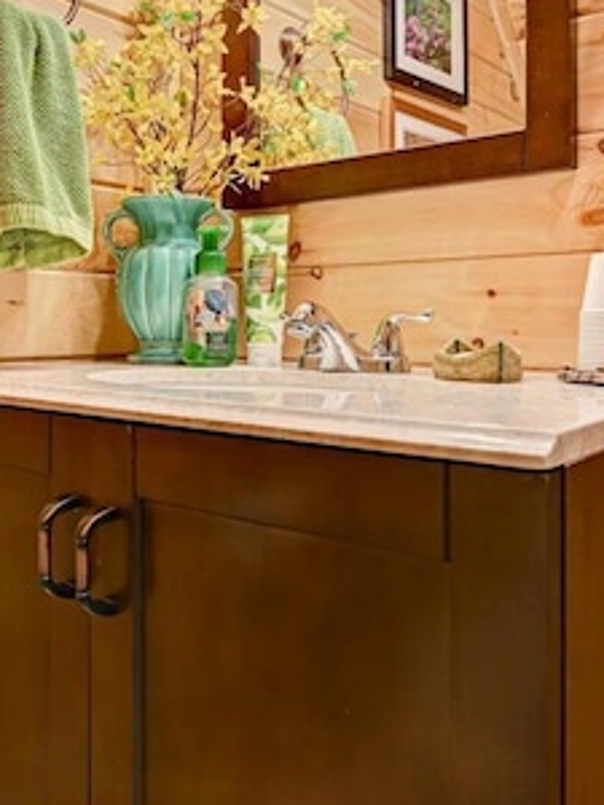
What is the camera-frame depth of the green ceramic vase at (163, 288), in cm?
124.8
